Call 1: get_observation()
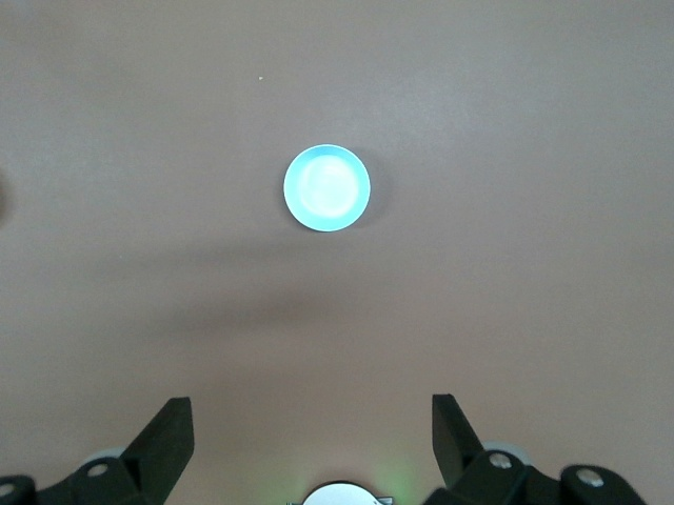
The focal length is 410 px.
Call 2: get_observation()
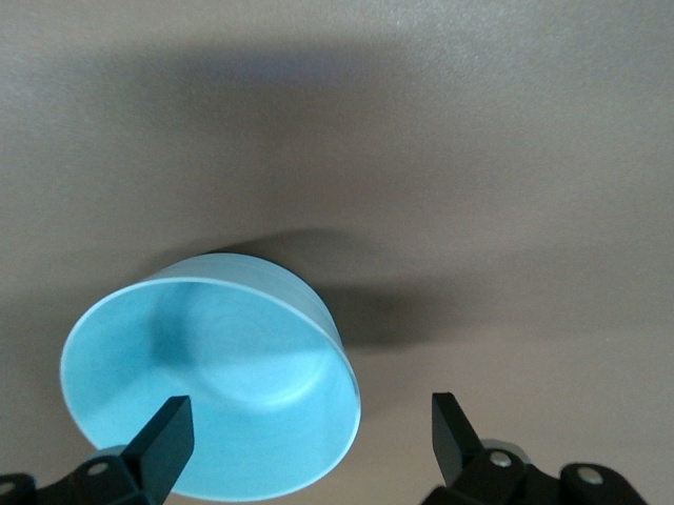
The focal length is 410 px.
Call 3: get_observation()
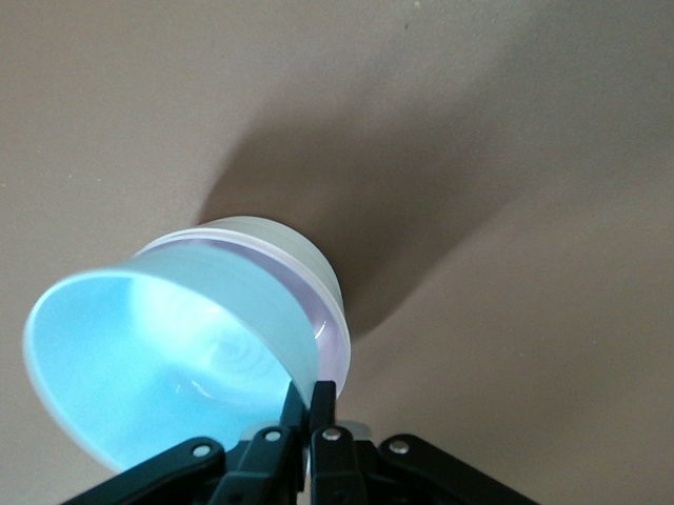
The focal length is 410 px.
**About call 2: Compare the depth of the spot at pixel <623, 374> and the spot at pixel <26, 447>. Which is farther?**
The spot at pixel <26, 447> is the more distant one.

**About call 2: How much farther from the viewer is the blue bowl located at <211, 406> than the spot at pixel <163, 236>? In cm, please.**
Depth difference is 3.3 centimeters.

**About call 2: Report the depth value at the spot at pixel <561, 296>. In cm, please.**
The spot at pixel <561, 296> sits about 18.6 centimeters away.

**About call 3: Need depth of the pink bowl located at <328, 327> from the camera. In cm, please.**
The camera is 18.7 centimeters from the pink bowl located at <328, 327>.

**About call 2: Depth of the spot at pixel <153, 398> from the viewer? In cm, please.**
It's 20.1 centimeters away.

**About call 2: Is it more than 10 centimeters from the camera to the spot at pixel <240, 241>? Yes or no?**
yes

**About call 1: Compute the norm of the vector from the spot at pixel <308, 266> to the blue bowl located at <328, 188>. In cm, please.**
About 12.3 centimeters.

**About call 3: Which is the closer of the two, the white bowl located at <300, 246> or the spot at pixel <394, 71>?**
I'd say the spot at pixel <394, 71>.

